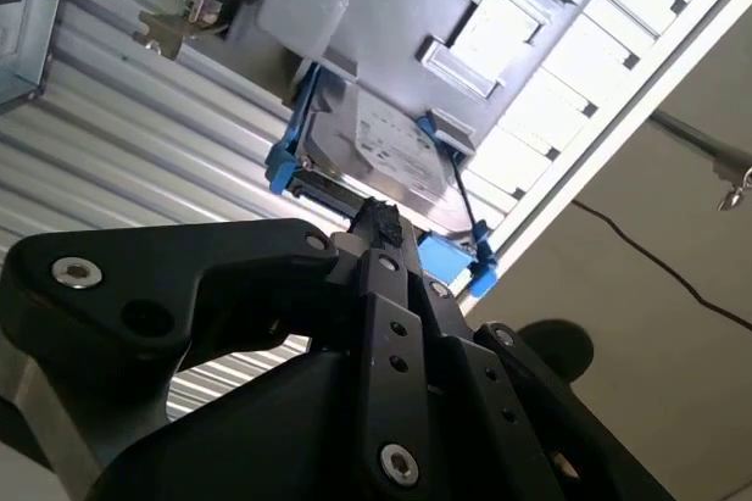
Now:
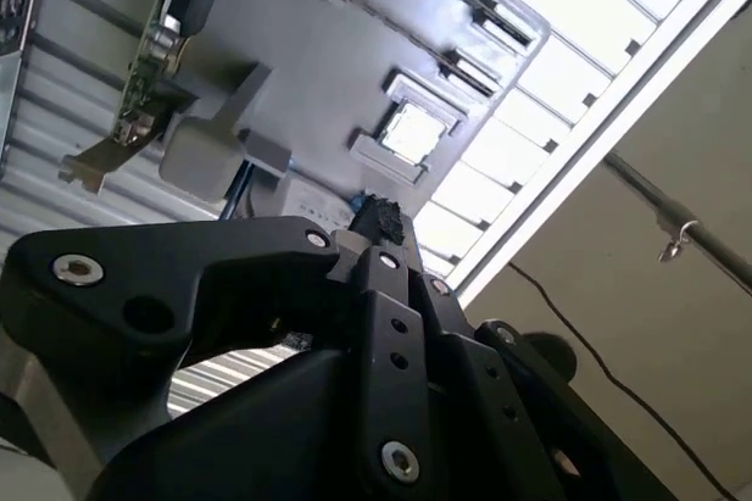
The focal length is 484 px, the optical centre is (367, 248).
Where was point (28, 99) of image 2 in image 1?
[76, 3]
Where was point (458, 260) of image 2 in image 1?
[522, 194]
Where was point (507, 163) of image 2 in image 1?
[583, 82]
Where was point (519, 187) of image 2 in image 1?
[594, 109]
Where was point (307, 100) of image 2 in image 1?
[378, 3]
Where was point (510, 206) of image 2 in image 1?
[581, 133]
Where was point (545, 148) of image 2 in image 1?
[625, 63]
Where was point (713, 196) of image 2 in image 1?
hidden
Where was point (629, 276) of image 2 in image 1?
[649, 261]
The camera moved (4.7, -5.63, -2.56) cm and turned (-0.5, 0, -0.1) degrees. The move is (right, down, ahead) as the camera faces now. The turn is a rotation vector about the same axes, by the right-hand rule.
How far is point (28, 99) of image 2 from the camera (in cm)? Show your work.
Same point in image 1: (76, 3)
Lens distortion: small
With the camera's turn undone = (76, 3) rotated by (0.5, 0, 0.1) degrees = (75, -3)
Disparity in y = -3 - 99 = -102 px
Pixels from centre = -3 - 248 = -251 px
Depth = (focal length · move down - pixels from centre · move ahead) / disparity = (484 · (-5.63) - (-251) · (-2.56)) / (-102) = (-2724.92 - 642.56) / (-102) = -3367.48 / (-102) = 33.0 cm
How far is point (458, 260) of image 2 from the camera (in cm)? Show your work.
Same point in image 1: (522, 194)
Lens distortion: small
With the camera's turn undone = (522, 194) rotated by (0.5, 0, 0.1) degrees = (522, 190)
Disparity in y = 190 - 260 = -70 px
Pixels from centre = 190 - 248 = -58 px
Depth = (focal length · move down - pixels from centre · move ahead) / disparity = (484 · (-5.63) - (-58) · (-2.56)) / (-70) = (-2724.92 - 148.48) / (-70) = -2873.4 / (-70) = 41.0 cm
